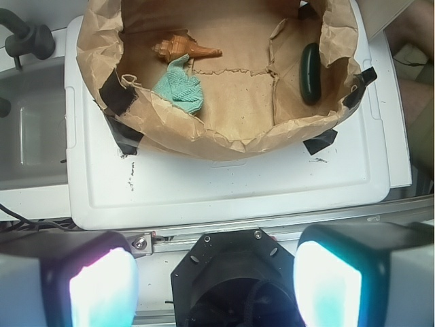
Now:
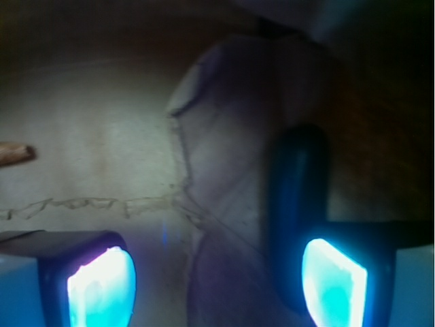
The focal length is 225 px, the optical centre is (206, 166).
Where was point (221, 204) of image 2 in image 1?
[283, 72]
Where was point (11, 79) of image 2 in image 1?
[213, 30]
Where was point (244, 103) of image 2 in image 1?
[291, 40]
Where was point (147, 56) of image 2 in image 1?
[259, 25]
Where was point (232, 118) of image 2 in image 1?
[287, 44]
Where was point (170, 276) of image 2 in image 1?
[265, 95]
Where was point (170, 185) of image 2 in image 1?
[266, 66]
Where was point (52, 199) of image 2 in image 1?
[227, 68]
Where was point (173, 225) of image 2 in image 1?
[266, 78]
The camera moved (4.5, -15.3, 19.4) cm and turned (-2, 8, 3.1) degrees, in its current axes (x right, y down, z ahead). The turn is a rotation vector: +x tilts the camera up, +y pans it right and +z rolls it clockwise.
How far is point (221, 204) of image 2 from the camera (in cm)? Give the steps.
In image 1: (283, 72)
Lens distortion: small
Without the rotation = (283, 72) rotated by (2, -8, -3.1) degrees = (245, 63)
Shift in y = 63 - 204 = -141 px
Pixels from centre = 63 - 166 = -103 px
Depth = (focal length · move down - pixels from centre · move ahead) / shift = (225 · (-15.3) - (-103) · 19.4) / (-141) = (-3442.5 - (-1998.2)) / (-141) = -1444.3 / (-141) = 10.2 cm
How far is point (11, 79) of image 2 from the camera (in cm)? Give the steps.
In image 1: (213, 30)
Lens distortion: too large to triangulate
Estimated depth ≈ 9.2 cm
